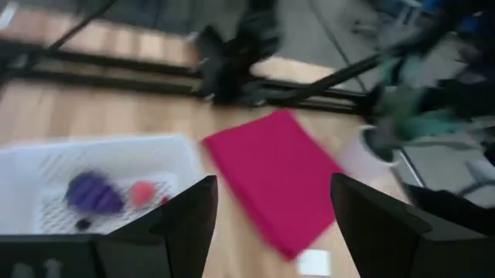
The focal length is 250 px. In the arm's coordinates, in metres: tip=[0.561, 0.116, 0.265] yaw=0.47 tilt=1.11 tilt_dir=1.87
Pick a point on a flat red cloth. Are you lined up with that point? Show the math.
Flat red cloth: at (275, 177)
Going straight down, the gripper lands: below the picture
Offset right in the picture: about 0.115 m
Offset up in the picture: about 0.180 m
Picture right, in the arm's axes = (cos(yaw), sin(yaw)) = (cos(0.47), sin(0.47)) = (0.892, 0.453)
Picture up, in the arm's axes = (-sin(yaw), cos(yaw)) = (-0.453, 0.892)
Move = offset right * picture right + offset up * picture up = 0.115 * (0.892, 0.453) + 0.180 * (-0.453, 0.892) = (0.021, 0.213) m
Target = tip + move = (0.561, 0.116) + (0.021, 0.213) = (0.582, 0.329) m
Distance to move = sqrt(0.021^2 + 0.213^2) = 0.214 m
Lined up (within 0.02 m)? 0.214 >= 0.02, so no
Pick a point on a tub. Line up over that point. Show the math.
Tub: at (162, 150)
Going straight down, the gripper lands: below the picture
Offset right in the picture: about -0.070 m
Offset up in the picture: about 0.150 m
Picture right, in the arm's axes = (cos(yaw), sin(yaw)) = (cos(0.47), sin(0.47)) = (0.892, 0.453)
Picture up, in the arm's axes = (-sin(yaw), cos(yaw)) = (-0.453, 0.892)
Move = offset right * picture right + offset up * picture up = -0.070 * (0.892, 0.453) + 0.150 * (-0.453, 0.892) = (-0.130, 0.102) m
Target = tip + move = (0.561, 0.116) + (-0.130, 0.102) = (0.431, 0.218) m
Distance to move = sqrt((-0.130)^2 + 0.102^2) = 0.165 m
Lined up before the move (within 0.02 m)? 0.165 >= 0.02, so no
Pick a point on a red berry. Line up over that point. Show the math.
Red berry: at (142, 192)
Going straight down, the gripper lands: below the picture
Offset right in the picture: about -0.082 m
Offset up in the picture: about 0.106 m
Picture right, in the arm's axes = (cos(yaw), sin(yaw)) = (cos(0.47), sin(0.47)) = (0.892, 0.453)
Picture up, in the arm's axes = (-sin(yaw), cos(yaw)) = (-0.453, 0.892)
Move = offset right * picture right + offset up * picture up = -0.082 * (0.892, 0.453) + 0.106 * (-0.453, 0.892) = (-0.121, 0.057) m
Target = tip + move = (0.561, 0.116) + (-0.121, 0.057) = (0.440, 0.173) m
Distance to move = sqrt((-0.121)^2 + 0.057^2) = 0.134 m
Lined up before the move (within 0.02 m)? 0.134 >= 0.02, so no
